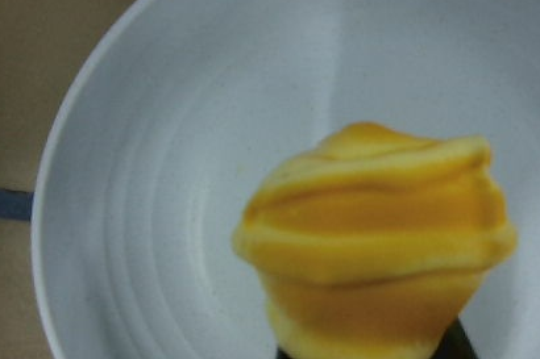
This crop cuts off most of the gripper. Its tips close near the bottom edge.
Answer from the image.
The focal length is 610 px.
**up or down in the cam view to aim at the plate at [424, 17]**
Up

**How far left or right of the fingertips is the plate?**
Right by 0.018 m

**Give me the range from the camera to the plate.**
0.183 m

